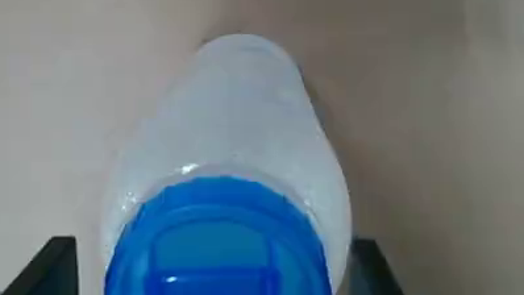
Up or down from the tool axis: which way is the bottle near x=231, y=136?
The gripper should go up.
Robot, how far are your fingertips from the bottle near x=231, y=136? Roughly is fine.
Around 3 centimeters, I'd say.
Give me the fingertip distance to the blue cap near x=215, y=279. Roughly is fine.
It's 3 centimeters.
